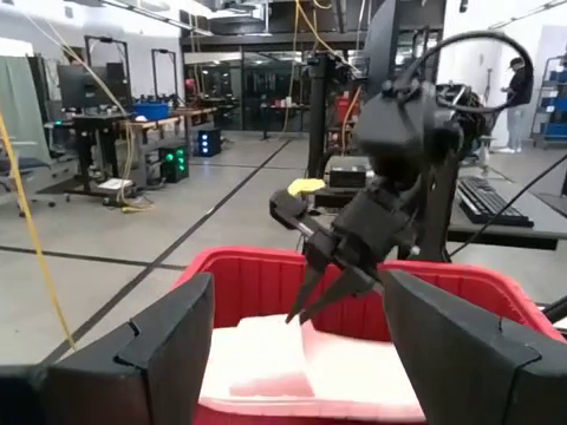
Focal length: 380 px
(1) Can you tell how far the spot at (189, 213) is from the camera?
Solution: 395.3 cm
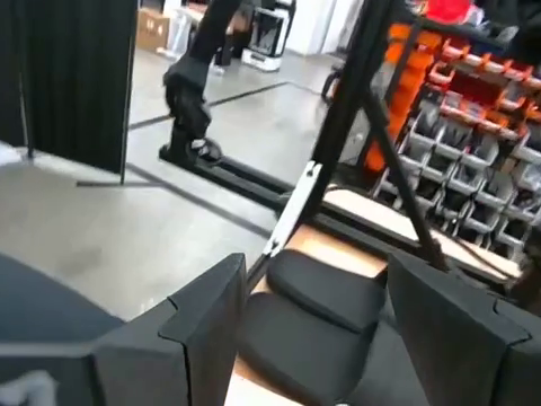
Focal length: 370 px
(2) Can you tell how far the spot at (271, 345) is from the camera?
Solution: 34.0 cm
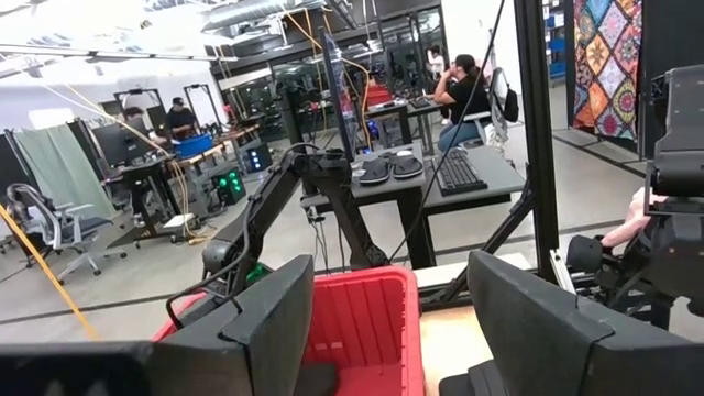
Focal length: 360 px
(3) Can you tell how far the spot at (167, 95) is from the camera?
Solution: 538.8 cm
